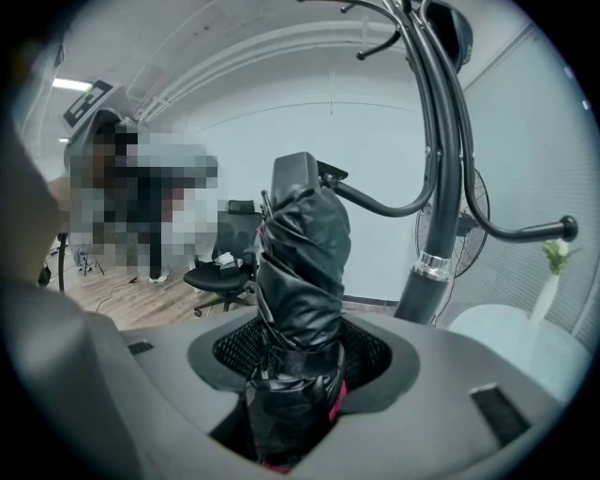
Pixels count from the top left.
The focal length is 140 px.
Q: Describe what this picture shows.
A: A fisheye view of an indoor room shows a black, glossy wrapped object standing upright in front of a dark rack with curved hooks, with an office chair, a fan and a vase with a plant in the background.
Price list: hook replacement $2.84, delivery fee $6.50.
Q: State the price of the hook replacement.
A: The hook replacement costs $2.84.
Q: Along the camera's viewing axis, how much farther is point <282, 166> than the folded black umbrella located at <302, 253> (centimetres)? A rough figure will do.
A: Around 3cm deeper.
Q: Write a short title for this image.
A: Fisheye View of a Room with a Hooked Rack
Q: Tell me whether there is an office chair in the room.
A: Yes, there is a dark office chair in the room.
